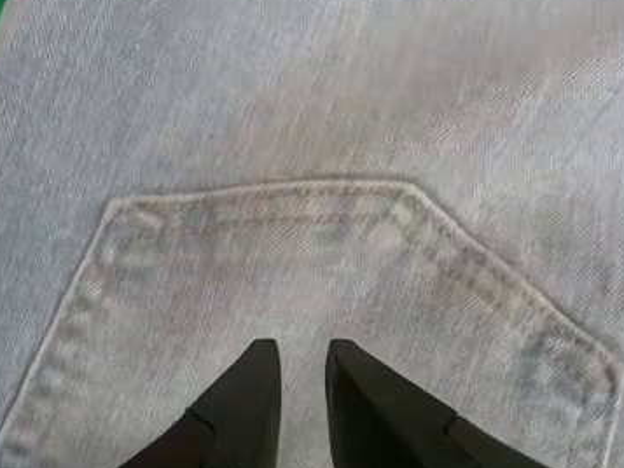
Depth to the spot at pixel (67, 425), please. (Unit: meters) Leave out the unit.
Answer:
0.126
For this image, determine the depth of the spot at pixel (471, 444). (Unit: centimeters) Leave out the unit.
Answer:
6.7
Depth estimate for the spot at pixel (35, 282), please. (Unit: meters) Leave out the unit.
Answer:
0.129
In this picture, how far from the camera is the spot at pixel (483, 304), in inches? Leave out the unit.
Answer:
5.5
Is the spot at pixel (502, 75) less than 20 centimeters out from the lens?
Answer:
Yes
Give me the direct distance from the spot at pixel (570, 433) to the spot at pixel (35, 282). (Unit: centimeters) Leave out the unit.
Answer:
13.0
